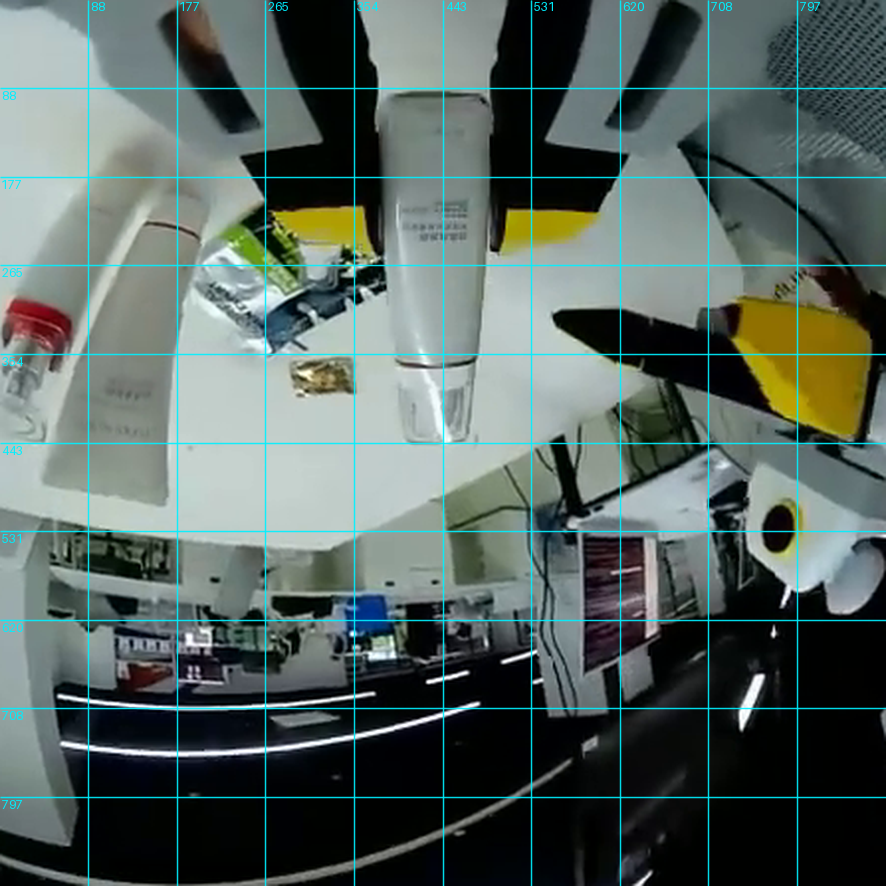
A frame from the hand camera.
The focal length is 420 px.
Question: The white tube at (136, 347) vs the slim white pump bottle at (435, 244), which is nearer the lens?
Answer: It's the slim white pump bottle.

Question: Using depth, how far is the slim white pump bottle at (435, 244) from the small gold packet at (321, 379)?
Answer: Around 33.5 cm.

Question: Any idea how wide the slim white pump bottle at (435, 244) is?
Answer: Just about 2.7 cm.

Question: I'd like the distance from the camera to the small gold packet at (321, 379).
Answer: Close to 41.7 cm.

